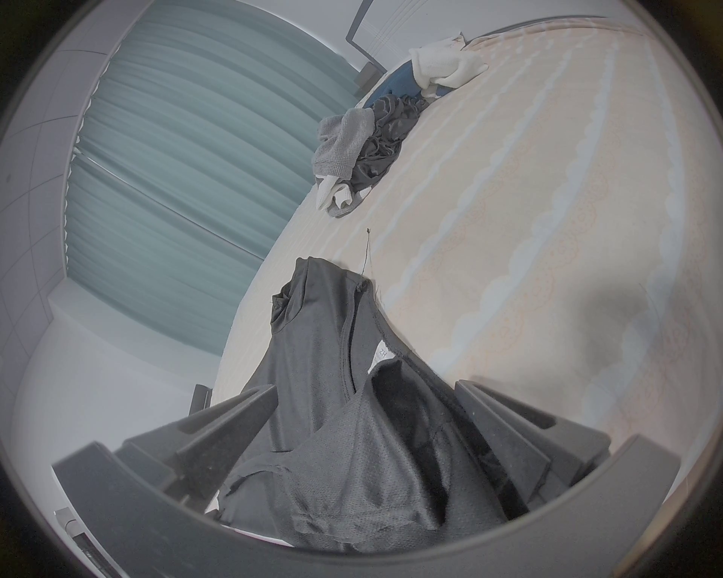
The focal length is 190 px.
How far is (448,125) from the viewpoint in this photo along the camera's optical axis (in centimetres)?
23.0

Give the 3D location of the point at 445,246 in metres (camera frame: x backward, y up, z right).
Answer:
(-0.150, 0.035, 0.069)

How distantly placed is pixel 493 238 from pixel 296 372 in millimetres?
258

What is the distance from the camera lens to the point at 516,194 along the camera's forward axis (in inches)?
4.45

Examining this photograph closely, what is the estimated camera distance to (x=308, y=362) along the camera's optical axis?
22.2 centimetres

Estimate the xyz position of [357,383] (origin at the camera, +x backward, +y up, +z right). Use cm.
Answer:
(-15.9, -8.1, -0.3)

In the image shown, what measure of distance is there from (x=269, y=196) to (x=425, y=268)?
158.9cm

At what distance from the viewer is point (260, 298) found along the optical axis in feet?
2.227

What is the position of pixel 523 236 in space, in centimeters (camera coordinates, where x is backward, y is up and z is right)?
(-10.0, 3.3, 10.4)

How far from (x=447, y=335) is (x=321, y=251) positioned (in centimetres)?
30.5

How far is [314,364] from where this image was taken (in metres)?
0.211

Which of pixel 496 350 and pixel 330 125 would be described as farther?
pixel 330 125

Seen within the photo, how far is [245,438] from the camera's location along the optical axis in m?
0.061

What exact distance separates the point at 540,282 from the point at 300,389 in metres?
0.250

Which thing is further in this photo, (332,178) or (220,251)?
(220,251)

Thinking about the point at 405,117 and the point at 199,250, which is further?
the point at 199,250

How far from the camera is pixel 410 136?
0.317 metres

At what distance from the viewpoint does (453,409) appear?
0.088 m

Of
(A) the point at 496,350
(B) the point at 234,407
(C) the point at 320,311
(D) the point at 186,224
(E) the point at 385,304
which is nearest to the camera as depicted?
(B) the point at 234,407

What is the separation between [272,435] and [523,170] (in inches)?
15.55

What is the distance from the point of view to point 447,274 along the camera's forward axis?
0.138 m

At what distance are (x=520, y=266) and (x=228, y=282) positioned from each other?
206.8 centimetres

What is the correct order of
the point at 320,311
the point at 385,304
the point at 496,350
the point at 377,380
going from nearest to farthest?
1. the point at 496,350
2. the point at 377,380
3. the point at 385,304
4. the point at 320,311
